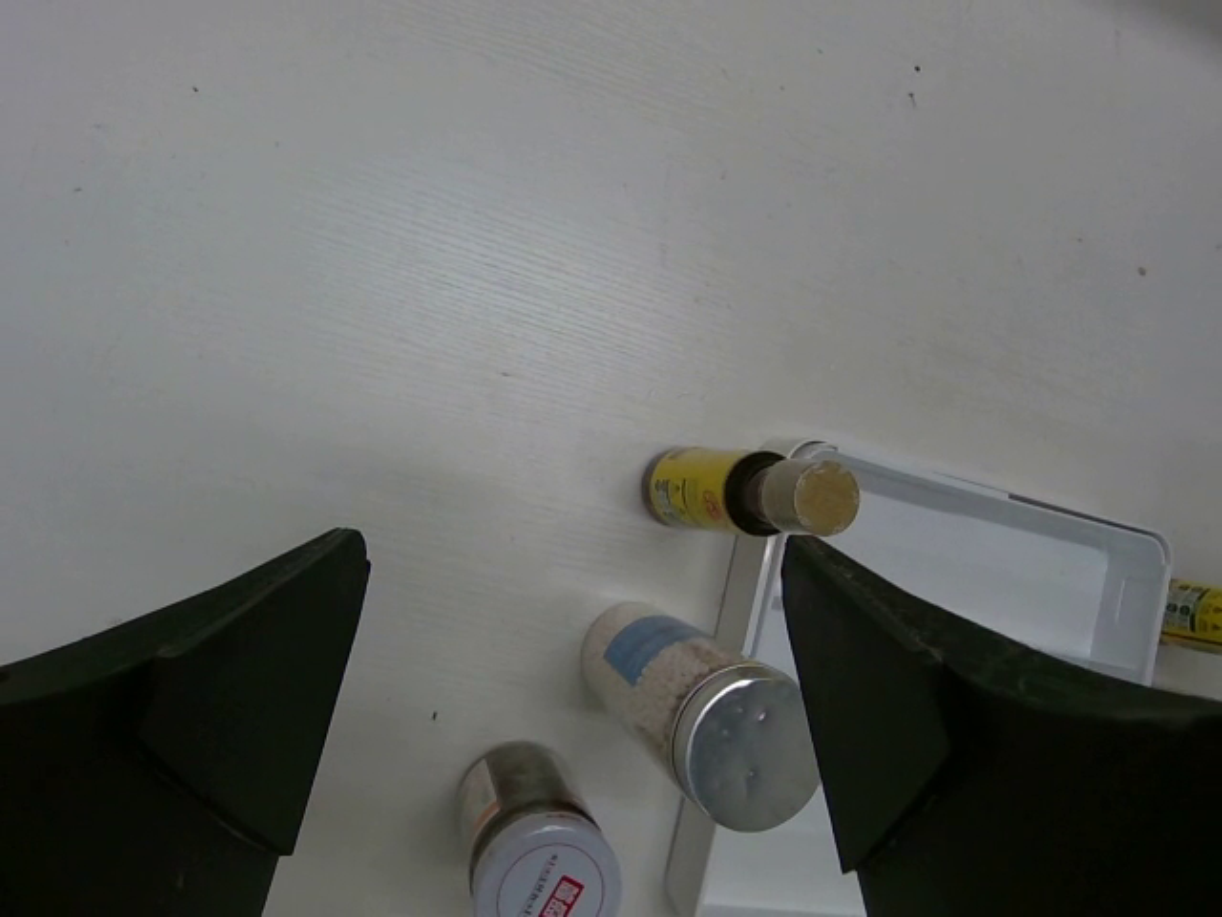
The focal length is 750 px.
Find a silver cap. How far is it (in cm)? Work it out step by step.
Location: (745, 753)
Endpoints: (724, 669), (759, 830)
Span in pixels = sqrt((759 - 724)^2 + (830 - 669)^2) = 165 px
Physical span: about 5.8 cm
Distance = focal length * physical span / span in pixels = 750 * 5.8 / 165 = 26.4 cm
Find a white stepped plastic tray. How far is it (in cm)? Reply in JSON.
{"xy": [1072, 583], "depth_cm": 48.1}
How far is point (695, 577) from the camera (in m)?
0.420
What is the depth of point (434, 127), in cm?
38.3
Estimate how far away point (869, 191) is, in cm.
44.9
